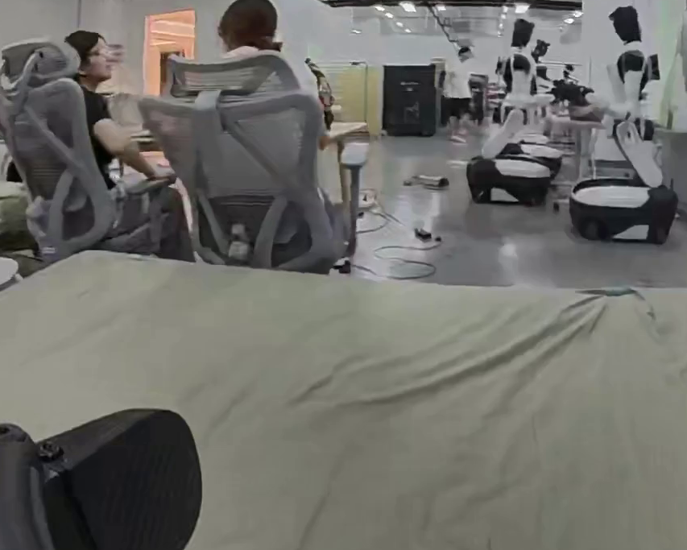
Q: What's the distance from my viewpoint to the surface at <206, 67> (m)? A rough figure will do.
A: 1.0
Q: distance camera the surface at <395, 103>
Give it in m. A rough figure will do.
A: 6.9
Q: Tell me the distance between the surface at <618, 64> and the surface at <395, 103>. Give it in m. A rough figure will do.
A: 5.1
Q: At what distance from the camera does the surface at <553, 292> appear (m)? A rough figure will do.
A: 1.0
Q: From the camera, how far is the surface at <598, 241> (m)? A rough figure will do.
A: 2.6
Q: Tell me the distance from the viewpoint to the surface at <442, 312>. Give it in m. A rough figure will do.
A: 1.0
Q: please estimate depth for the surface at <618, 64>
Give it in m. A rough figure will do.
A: 2.2
